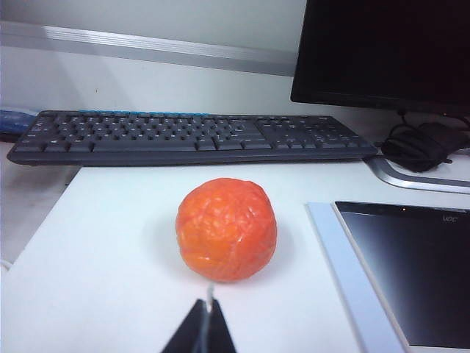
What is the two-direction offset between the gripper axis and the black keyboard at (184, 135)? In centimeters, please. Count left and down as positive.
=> (+6.6, +8.0)
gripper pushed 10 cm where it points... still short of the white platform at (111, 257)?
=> Yes.
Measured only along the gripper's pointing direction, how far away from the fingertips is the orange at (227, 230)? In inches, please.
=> 4.3
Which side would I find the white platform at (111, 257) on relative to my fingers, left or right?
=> left
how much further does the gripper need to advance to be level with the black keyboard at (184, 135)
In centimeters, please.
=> 33.2
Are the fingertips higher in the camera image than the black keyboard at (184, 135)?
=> No.
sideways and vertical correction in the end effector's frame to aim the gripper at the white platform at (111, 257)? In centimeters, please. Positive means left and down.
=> (+9.2, +10.0)
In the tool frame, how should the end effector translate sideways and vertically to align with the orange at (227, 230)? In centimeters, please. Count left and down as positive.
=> (+0.1, +5.7)
